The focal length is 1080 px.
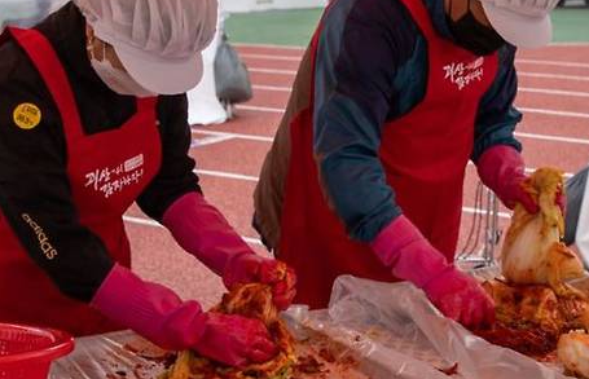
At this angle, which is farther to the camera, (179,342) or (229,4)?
(229,4)

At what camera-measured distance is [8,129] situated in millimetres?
1998

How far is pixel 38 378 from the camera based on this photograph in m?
1.30

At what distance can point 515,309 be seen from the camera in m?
2.29

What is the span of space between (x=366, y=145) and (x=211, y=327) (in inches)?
25.0

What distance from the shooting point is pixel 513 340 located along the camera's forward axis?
2.15 m

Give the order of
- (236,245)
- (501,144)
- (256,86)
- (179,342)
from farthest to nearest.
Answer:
(256,86), (501,144), (236,245), (179,342)

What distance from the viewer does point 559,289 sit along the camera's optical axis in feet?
7.63

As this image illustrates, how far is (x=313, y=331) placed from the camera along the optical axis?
7.19 ft

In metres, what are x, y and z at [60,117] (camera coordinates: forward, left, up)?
(2.05, 0.44, 0.14)

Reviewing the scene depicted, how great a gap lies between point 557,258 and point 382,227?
1.26ft

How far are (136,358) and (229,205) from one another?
15.8 ft

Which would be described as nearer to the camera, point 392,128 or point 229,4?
point 392,128

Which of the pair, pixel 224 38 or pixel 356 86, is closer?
pixel 356 86

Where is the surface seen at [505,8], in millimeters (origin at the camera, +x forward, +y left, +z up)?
(2322, -456, 391)

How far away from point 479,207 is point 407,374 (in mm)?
2799

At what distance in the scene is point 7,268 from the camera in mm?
2272

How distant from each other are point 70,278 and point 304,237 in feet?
3.12

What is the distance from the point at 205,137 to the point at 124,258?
6.43 meters

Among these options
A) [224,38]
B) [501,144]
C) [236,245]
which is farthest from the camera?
[224,38]

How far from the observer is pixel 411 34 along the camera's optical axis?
2.47 meters

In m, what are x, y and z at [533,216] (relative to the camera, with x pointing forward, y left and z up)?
(2.41, -0.53, -0.06)

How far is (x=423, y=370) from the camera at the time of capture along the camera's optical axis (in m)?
1.97
